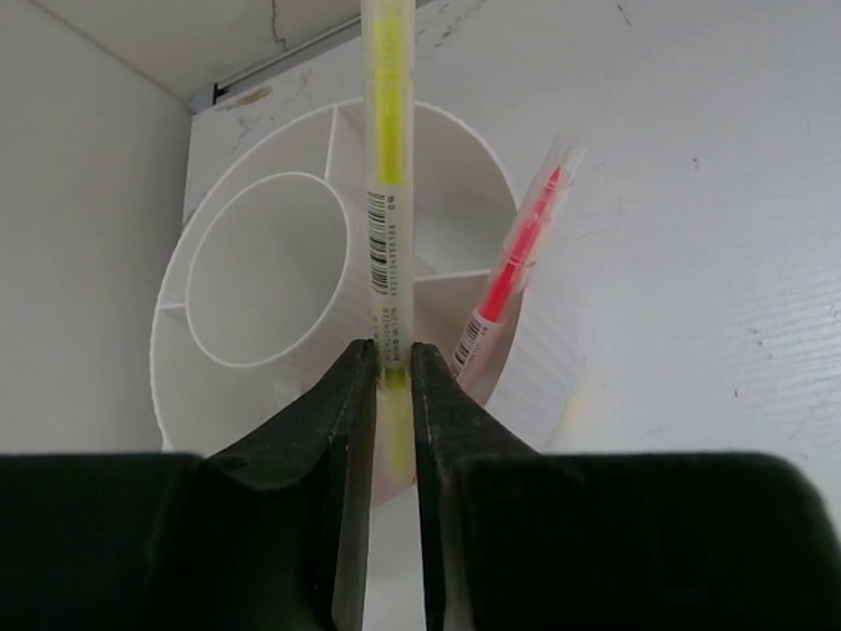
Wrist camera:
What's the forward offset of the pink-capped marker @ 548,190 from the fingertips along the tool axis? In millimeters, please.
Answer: 27
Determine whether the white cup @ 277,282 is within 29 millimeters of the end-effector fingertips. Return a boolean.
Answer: False
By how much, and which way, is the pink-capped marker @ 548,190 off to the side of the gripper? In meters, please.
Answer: right: 0.038
